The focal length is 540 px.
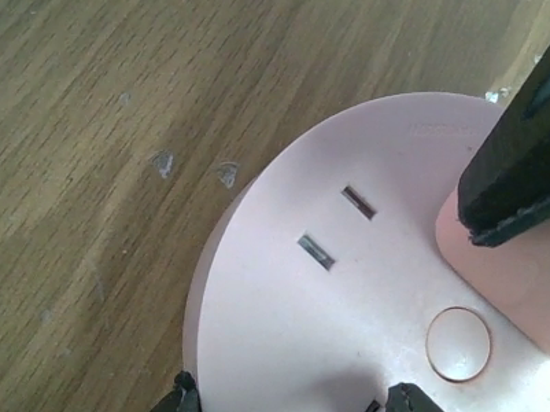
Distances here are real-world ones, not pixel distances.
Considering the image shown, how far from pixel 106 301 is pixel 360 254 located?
5.5 centimetres

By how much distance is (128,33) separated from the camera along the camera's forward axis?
5.03 inches

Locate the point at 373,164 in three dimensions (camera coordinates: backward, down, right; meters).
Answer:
(-0.102, -0.008, 0.019)

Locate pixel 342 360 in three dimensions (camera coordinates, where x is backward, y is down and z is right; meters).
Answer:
(-0.093, 0.027, 0.012)

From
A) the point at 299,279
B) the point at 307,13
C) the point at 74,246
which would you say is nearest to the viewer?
the point at 299,279

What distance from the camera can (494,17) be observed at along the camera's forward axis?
0.16 m

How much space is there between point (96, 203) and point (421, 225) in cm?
6.9

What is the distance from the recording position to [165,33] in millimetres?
130

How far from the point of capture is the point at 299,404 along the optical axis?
9.0 cm

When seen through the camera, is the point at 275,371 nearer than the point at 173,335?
Yes

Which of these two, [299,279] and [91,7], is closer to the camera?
[299,279]

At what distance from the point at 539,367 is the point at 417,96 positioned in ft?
0.19

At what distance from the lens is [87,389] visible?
10.9 centimetres

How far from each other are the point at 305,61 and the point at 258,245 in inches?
2.54

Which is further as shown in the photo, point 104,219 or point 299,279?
point 104,219

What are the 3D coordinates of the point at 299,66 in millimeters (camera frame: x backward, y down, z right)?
(-139, -35, 6)

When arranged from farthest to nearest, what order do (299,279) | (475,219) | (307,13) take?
1. (307,13)
2. (299,279)
3. (475,219)

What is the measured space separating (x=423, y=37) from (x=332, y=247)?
0.274ft

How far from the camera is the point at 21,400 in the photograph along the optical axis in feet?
0.35

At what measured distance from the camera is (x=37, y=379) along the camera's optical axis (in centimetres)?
10.7

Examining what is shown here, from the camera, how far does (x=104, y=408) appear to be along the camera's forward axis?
4.30 inches

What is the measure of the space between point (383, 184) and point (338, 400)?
4.0cm

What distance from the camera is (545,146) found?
0.194ft
